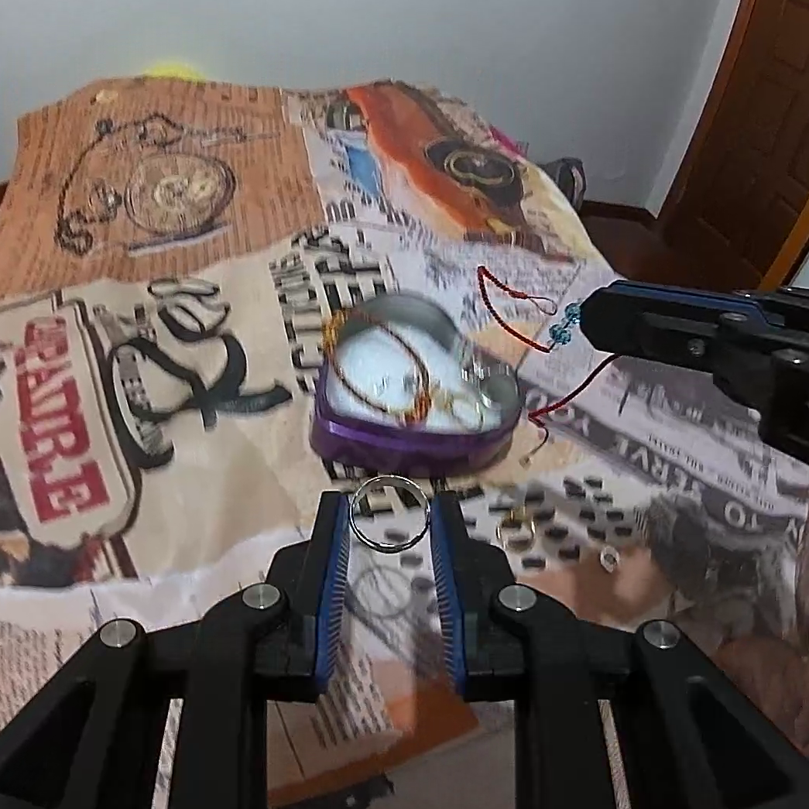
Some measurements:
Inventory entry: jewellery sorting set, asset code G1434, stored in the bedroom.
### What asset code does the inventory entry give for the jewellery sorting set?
G1434

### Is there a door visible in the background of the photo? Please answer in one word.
Yes

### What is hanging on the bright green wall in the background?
The wall in the background is not bright green; it is pale grey, and nothing is seen hanging on it.

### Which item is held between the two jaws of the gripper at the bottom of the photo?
A silver-coloured ring

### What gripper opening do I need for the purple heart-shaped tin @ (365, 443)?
3.9 inches.

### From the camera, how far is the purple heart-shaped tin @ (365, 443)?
7.8 inches.

